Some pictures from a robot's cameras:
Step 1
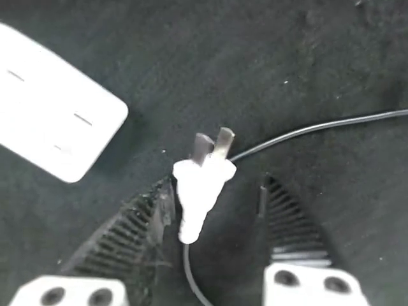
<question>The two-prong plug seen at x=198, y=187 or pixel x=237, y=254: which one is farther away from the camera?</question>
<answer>Pixel x=237, y=254</answer>
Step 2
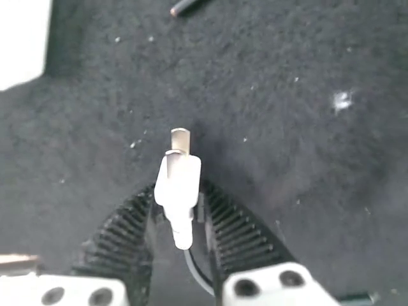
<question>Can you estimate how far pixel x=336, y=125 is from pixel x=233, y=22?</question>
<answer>54 millimeters</answer>
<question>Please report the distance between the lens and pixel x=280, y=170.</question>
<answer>120 millimeters</answer>
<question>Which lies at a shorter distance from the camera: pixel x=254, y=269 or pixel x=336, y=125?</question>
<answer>Pixel x=254, y=269</answer>
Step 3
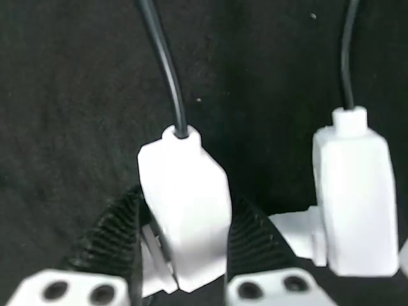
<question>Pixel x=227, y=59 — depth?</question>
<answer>104 millimeters</answer>
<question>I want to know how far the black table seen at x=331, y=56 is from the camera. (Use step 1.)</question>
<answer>120 millimeters</answer>
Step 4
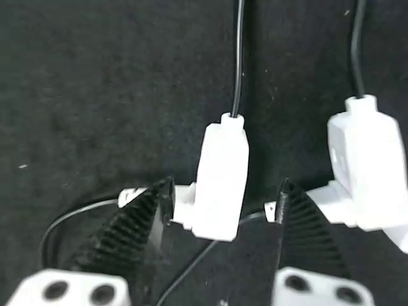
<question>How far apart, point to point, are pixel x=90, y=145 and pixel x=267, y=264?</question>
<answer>120 millimeters</answer>
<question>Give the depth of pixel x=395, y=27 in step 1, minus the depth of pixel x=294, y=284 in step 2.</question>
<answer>45 millimeters</answer>
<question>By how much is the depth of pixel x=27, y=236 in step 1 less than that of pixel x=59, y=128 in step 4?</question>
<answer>26 millimeters</answer>
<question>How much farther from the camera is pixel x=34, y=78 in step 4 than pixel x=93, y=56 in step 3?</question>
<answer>31 millimeters</answer>
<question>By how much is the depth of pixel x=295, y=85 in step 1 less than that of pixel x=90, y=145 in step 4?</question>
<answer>27 millimeters</answer>
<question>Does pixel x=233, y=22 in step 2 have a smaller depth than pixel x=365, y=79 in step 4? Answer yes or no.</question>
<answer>Yes</answer>
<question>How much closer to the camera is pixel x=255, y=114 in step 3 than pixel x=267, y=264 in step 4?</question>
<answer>59 millimeters</answer>
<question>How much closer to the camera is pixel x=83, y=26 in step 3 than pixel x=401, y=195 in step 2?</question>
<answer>22 millimeters</answer>
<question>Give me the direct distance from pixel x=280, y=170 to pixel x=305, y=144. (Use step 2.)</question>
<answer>15 millimeters</answer>
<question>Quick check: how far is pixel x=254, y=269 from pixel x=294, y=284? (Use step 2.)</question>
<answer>11 millimeters</answer>
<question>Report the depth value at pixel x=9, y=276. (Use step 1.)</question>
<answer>123 millimeters</answer>
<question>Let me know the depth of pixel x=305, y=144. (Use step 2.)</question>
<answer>114 millimeters</answer>
